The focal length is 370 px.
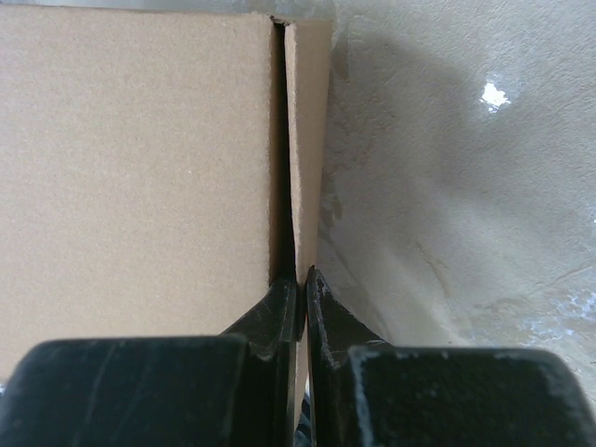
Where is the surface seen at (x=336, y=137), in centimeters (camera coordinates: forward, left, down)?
(19.2, -1.6, -4.8)

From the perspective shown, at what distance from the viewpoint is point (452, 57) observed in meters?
0.137

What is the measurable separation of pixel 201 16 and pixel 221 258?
0.071 metres

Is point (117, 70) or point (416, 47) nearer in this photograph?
point (117, 70)

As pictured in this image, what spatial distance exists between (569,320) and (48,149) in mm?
211

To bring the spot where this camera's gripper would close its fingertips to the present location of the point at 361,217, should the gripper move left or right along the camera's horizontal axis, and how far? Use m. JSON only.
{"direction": "right", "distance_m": 0.033}

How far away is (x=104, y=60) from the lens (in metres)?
0.100

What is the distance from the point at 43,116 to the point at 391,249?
0.166 m

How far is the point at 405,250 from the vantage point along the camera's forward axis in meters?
0.198

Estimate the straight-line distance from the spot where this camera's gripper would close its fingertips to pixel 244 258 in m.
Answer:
0.035

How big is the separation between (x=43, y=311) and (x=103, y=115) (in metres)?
0.100

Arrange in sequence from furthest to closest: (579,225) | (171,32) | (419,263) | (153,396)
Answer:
(419,263)
(579,225)
(171,32)
(153,396)

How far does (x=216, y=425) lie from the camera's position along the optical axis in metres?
0.029

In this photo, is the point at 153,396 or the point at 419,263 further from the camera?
the point at 419,263

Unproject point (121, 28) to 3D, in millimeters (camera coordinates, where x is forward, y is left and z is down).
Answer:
(96, 49, -53)

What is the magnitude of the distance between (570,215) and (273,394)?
0.136 metres

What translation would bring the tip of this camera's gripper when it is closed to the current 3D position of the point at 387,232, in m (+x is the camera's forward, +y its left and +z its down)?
(0.051, -0.046, -0.016)

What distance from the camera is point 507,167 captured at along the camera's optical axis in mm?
143

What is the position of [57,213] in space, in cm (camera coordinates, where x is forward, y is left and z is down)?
(12.9, 8.8, -0.5)

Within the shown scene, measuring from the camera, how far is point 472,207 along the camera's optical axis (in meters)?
0.161

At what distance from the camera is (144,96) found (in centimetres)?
10.3

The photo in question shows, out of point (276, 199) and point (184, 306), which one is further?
point (184, 306)

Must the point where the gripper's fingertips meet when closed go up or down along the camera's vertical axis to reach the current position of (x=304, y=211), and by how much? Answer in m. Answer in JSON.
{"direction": "up", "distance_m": 0.024}

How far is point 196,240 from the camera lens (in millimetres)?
122

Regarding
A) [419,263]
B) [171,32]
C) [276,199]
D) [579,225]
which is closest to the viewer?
[171,32]

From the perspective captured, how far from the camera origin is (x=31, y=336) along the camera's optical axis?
167 mm

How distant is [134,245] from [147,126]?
44 mm
